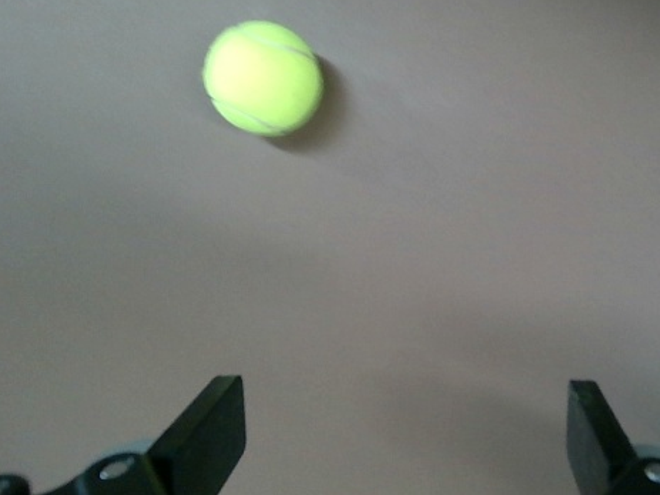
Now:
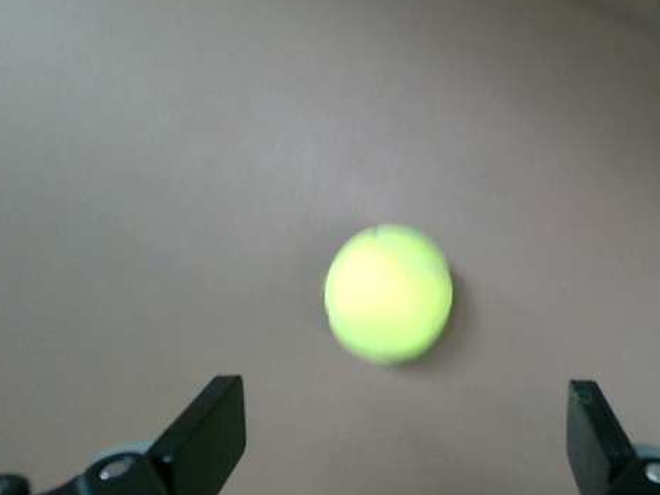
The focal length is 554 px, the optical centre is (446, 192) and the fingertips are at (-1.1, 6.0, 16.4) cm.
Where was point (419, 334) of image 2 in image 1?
[295, 113]
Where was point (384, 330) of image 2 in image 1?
[261, 110]
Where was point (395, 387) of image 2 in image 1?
[278, 159]
